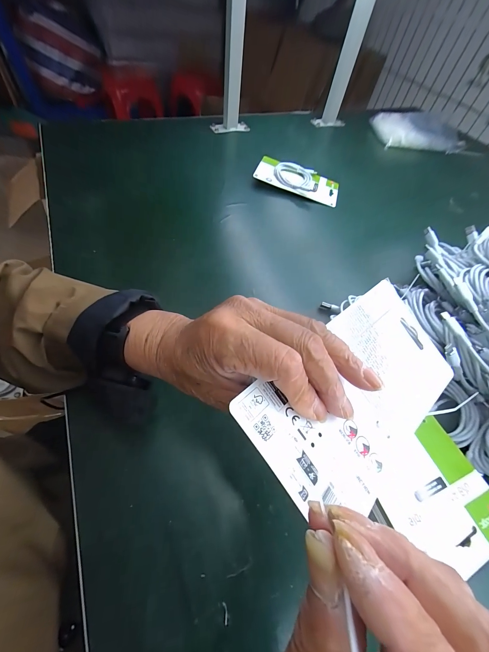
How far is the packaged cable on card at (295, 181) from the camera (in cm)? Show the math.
Edge pixels: (257, 165), (337, 195)
Real size ≈ 18.0 cm
Size in pixels = √((337 - 257)² + (195 - 165)²) = 85 px
Focal length ≈ 260 px
Distance from the camera = focal length × real size / size in pixels = 260 × 18.0 / 85 = 55.1 cm
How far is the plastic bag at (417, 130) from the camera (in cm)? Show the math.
Edge pixels: (370, 125), (458, 134)
Real size ≈ 24.2 cm
Size in pixels = √((458 - 370)² + (134 - 125)²) = 88 px
Distance from the camera = focal length × real size / size in pixels = 260 × 24.2 / 88 = 71.5 cm
